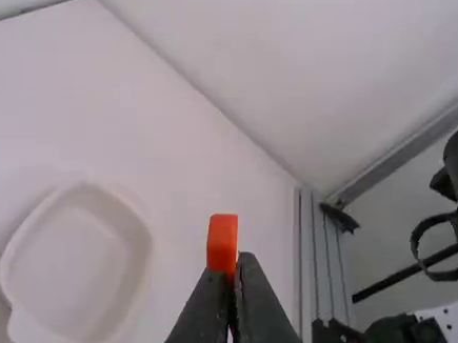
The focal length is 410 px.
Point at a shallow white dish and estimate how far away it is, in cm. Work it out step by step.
Pixel: (75, 261)
Edges: (16, 231), (131, 309)
Span in the image = √((131 - 16)² + (309 - 231)²) = 139 px
True span ≈ 14.7 cm
Depth = focal length × true span / span in the image = 410 × 14.7 / 139 = 43.4 cm
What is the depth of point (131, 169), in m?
0.643
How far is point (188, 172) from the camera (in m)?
0.750
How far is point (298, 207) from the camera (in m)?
0.939
